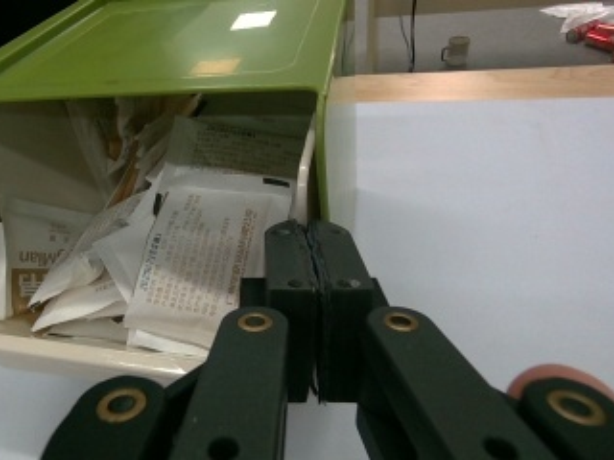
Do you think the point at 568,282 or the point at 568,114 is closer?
the point at 568,282

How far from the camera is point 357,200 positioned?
264 mm

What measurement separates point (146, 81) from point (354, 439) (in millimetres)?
148

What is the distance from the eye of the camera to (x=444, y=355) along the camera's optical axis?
64 mm

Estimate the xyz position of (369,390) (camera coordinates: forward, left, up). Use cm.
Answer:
(7.6, -1.1, -2.9)

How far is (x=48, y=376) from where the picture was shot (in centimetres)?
19.3

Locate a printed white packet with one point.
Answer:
(198, 259)

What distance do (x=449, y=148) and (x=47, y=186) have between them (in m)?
0.244

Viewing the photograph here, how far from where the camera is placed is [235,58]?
110 millimetres

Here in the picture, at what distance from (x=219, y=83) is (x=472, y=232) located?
0.174 m

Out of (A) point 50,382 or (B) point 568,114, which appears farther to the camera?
(B) point 568,114

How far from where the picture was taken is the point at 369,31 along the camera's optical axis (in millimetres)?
1520

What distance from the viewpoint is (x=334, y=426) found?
169 millimetres

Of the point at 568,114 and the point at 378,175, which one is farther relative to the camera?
the point at 568,114

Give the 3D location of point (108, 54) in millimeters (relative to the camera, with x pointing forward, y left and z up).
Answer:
(145, 72, 64)

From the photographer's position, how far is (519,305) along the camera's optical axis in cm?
20.1

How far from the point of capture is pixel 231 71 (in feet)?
0.381

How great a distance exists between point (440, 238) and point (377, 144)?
0.098 meters
